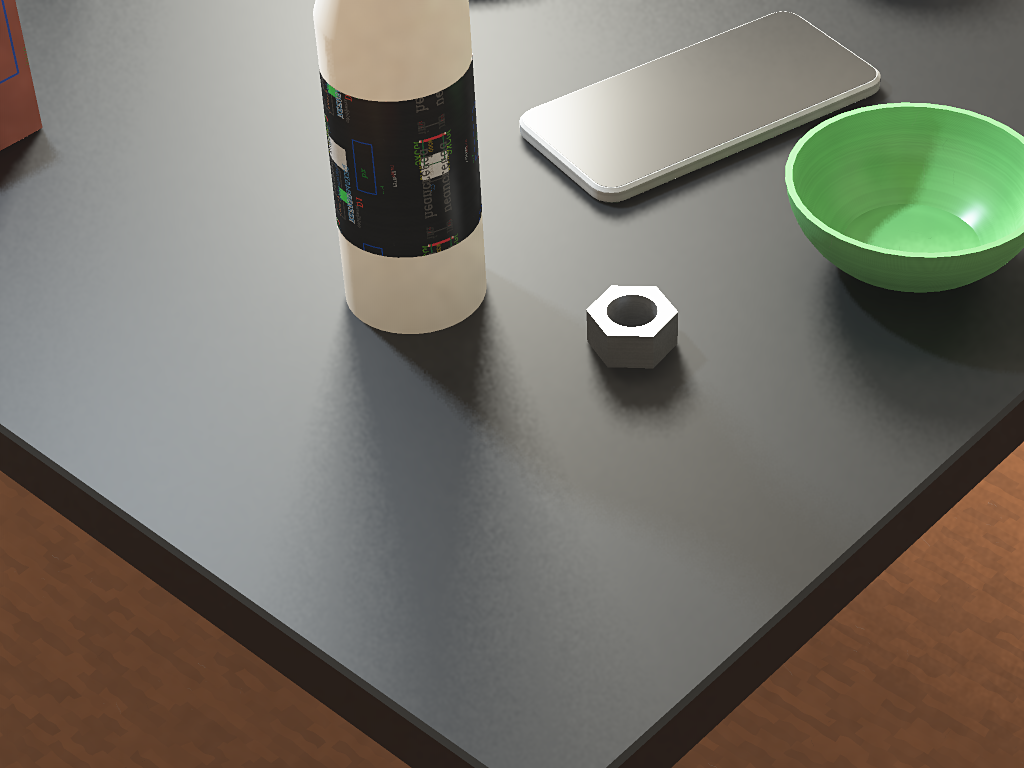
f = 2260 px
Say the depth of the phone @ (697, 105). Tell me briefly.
Estimated at 1.038 meters.

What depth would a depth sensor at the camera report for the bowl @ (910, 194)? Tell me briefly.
It's about 0.981 meters away.

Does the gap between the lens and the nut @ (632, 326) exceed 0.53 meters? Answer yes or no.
Yes.

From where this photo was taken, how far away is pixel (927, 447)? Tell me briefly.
Roughly 0.869 meters from the viewpoint.

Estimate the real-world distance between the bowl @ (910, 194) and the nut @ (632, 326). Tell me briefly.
Just about 0.145 meters.

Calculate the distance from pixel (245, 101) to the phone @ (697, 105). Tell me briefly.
It comes to 0.214 meters.

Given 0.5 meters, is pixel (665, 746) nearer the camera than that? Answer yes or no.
No.

